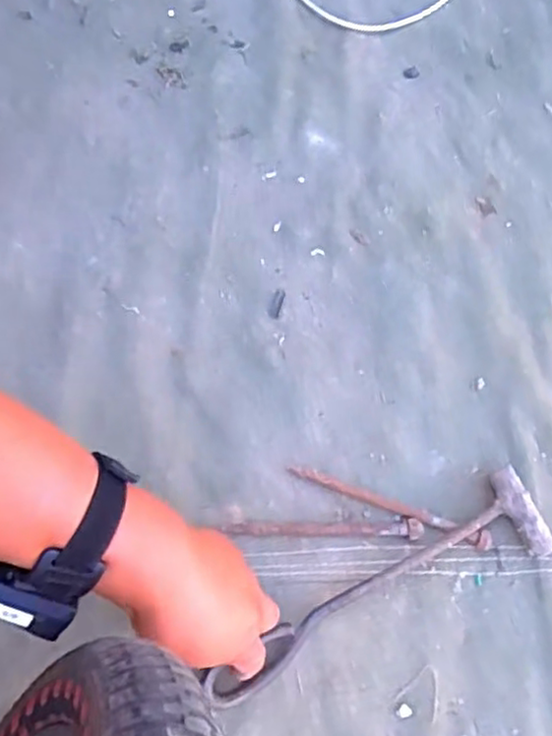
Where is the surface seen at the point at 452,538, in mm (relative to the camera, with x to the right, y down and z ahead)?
(143, 137, 546)

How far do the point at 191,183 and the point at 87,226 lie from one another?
0.372 ft

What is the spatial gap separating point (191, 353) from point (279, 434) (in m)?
0.112

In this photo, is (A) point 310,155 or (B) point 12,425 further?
(A) point 310,155

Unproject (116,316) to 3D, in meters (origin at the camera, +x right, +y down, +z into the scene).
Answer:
(-0.150, -0.050, 0.622)

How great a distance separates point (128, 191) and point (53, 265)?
106 mm

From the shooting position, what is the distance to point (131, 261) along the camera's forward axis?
25.11 inches

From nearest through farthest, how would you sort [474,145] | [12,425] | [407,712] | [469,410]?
[12,425] → [407,712] → [469,410] → [474,145]

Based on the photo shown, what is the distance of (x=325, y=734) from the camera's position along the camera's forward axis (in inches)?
20.50

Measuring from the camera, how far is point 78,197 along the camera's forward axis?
25.60 inches

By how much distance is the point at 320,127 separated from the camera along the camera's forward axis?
679mm

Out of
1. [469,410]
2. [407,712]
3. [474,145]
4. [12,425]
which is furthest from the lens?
[474,145]

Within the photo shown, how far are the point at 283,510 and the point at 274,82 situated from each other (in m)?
0.447

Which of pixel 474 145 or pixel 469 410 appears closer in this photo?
pixel 469 410

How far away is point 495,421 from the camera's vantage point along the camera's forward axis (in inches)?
23.26

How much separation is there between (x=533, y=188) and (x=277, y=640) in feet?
1.595

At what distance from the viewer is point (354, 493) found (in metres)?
0.572

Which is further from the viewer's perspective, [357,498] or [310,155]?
[310,155]

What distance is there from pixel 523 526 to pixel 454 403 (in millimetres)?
118

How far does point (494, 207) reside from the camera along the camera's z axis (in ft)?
2.136

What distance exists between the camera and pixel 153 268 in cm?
63.8

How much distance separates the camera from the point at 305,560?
1.829 ft

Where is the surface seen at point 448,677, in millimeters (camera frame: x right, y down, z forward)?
(136, 242, 538)
